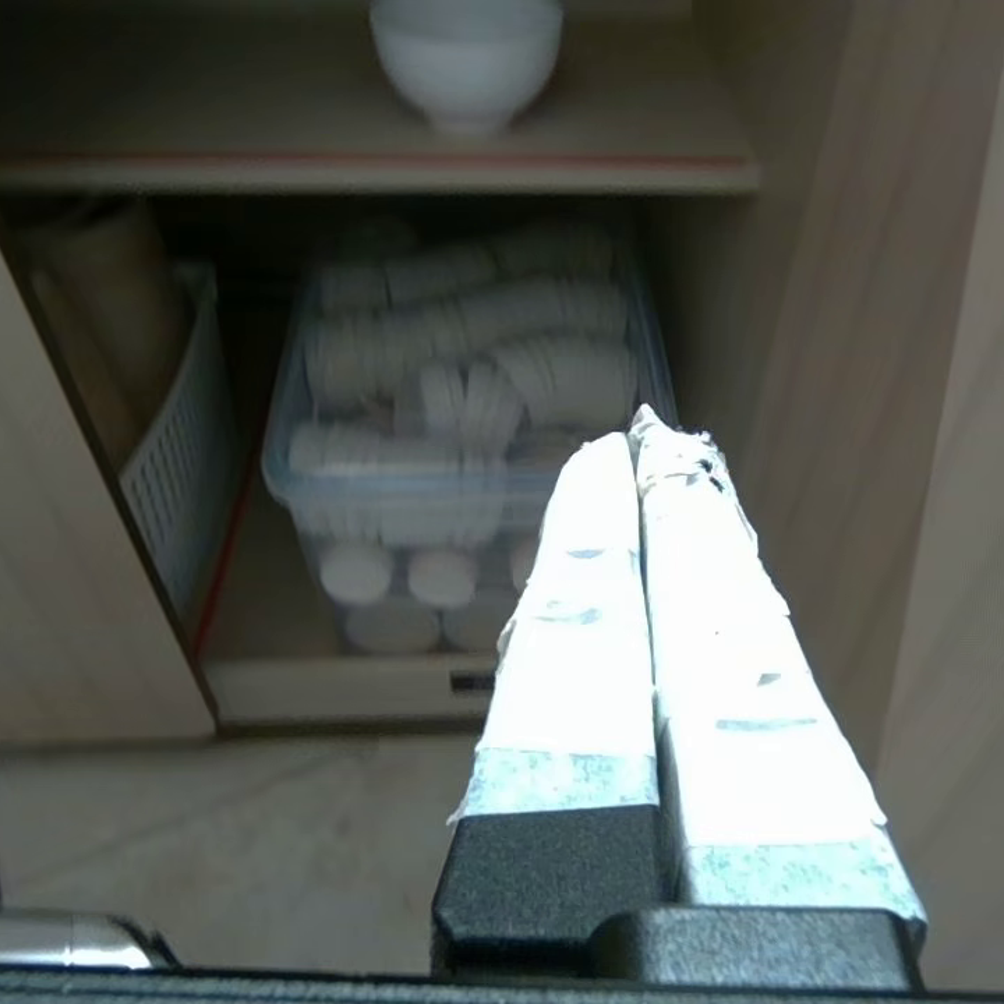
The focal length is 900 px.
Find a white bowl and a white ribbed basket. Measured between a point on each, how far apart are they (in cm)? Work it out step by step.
White bowl: at (467, 50), depth ≈ 49.4 cm
White ribbed basket: at (176, 478), depth ≈ 73.3 cm
Offset in the image plane ≈ 34.8 cm
Depth offset = 73.3 − 49.4 = 23.9 cm
Straight-line distance = √(offset in the image plane² + depth offset²) = √(34.8² + 23.9²) = 42.2 cm
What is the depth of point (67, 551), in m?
0.570
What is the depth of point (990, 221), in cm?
30.4
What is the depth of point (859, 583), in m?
0.430
